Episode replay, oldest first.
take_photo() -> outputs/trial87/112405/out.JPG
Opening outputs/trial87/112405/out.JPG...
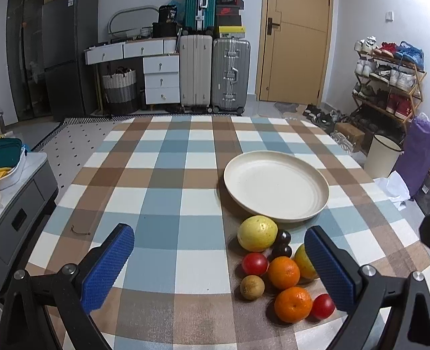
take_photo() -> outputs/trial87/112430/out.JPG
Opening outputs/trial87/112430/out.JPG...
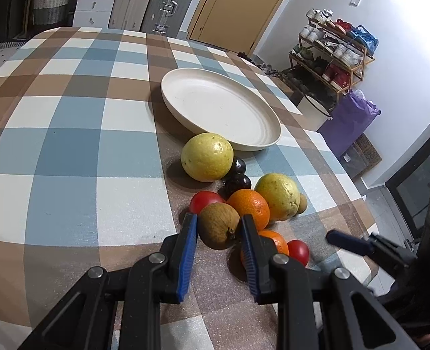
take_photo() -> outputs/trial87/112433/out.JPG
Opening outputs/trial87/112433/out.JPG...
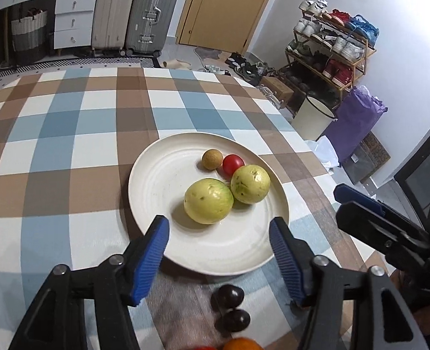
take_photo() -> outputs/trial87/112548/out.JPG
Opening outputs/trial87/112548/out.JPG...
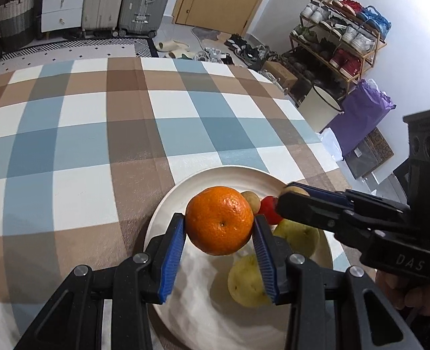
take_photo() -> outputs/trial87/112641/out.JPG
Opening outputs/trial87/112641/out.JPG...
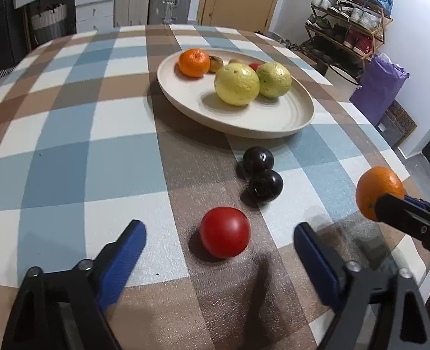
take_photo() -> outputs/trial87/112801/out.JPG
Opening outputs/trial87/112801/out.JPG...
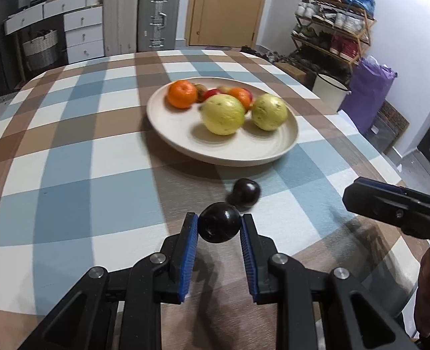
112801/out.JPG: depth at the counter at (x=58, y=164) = 0.2 m
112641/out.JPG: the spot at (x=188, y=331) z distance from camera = 0.1 m
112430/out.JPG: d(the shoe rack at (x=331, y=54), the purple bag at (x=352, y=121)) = 0.6 m
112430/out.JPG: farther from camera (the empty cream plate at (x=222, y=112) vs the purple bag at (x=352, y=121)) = The purple bag
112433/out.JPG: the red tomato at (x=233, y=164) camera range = 0.3 m
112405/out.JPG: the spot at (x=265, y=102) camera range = 2.6 m
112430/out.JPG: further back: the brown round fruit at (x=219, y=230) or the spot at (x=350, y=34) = The spot at (x=350, y=34)
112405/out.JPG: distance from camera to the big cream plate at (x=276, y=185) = 0.4 m
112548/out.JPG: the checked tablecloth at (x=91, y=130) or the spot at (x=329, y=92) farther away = The spot at (x=329, y=92)
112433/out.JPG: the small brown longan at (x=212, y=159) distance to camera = 0.3 m
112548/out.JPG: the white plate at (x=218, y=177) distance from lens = 0.2 m
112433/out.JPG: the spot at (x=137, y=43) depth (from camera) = 1.4 m
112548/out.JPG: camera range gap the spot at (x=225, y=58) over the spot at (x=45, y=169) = 1.1 m
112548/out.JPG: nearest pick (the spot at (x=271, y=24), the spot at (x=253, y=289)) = The spot at (x=253, y=289)
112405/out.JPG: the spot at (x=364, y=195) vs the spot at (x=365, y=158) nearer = The spot at (x=364, y=195)
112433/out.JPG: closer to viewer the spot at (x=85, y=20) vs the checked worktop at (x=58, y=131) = The checked worktop at (x=58, y=131)
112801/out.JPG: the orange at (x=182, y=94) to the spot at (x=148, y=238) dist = 0.2 m
